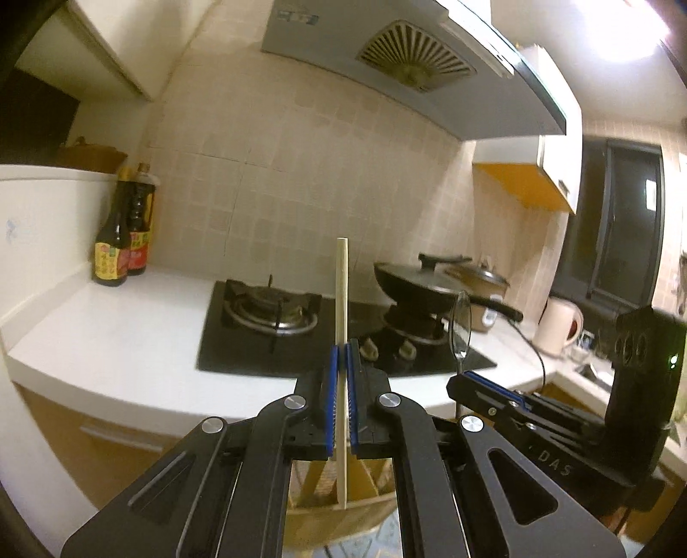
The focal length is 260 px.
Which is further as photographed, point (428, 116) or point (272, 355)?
point (428, 116)

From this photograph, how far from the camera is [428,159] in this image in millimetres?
913

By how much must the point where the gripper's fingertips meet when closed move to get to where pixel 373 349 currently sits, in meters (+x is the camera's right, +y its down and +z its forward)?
(0.057, 0.087, 0.358)

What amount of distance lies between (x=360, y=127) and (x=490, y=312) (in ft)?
2.712

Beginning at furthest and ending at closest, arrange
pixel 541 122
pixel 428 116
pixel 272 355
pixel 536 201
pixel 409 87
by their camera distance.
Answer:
pixel 536 201 > pixel 428 116 > pixel 409 87 > pixel 541 122 > pixel 272 355

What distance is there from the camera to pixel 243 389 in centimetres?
32.2

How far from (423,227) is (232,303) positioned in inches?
30.14

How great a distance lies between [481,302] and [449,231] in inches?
23.37

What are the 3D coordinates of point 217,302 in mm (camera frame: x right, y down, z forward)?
(-285, 40, 551)

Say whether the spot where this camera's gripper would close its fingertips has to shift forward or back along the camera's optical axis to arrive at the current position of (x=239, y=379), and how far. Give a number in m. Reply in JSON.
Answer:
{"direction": "forward", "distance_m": 0.208}

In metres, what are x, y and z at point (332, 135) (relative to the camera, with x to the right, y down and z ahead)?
(-0.038, -0.486, 0.762)

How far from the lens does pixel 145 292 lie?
1.581 feet

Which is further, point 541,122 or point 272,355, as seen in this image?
point 541,122

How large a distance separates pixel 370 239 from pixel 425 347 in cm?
44.5

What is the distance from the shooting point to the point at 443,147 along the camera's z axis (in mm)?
922

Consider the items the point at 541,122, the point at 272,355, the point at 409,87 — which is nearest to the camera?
the point at 272,355

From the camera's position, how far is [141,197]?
1.624 ft

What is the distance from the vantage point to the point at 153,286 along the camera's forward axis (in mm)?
522

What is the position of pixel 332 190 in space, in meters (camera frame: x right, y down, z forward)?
(-0.037, -0.308, 0.823)

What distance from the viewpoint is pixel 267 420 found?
71 millimetres

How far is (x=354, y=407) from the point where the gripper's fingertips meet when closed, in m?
0.051

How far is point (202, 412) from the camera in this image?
253 millimetres

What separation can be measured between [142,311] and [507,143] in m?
1.315

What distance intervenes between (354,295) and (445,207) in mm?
525

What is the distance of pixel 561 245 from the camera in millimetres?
1166

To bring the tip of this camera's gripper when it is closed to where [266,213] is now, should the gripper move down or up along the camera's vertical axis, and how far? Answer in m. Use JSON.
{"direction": "up", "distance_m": 0.254}

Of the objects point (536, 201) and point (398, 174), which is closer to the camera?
point (398, 174)
